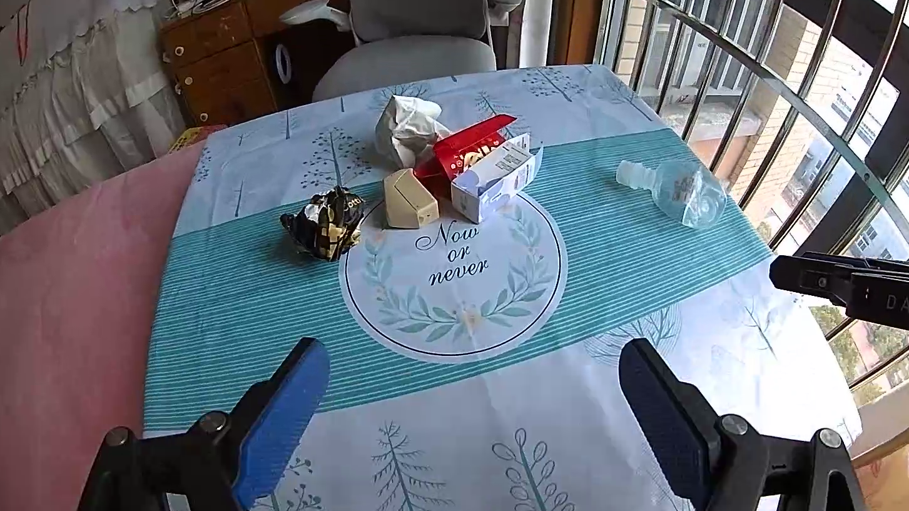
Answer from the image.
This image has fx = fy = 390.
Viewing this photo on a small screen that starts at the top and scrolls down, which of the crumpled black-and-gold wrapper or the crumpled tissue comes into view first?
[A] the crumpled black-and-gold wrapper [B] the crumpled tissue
B
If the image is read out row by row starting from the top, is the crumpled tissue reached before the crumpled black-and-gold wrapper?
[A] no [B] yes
B
